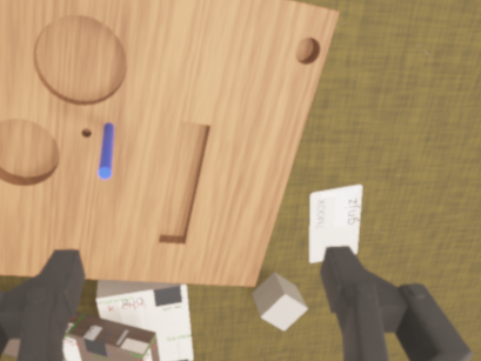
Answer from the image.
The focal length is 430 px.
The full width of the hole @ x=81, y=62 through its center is 2.1 inches.
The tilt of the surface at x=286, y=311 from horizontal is 0 deg.
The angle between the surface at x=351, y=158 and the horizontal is 0 deg.
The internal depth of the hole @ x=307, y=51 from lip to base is 0.5 inches.
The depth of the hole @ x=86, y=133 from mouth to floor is 0.4 inches.
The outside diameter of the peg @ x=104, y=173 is 0.3 inches.
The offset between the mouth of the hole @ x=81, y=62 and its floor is 0.4 inches.
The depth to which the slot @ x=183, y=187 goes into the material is 0.4 inches.
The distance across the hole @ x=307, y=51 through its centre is 0.7 inches.
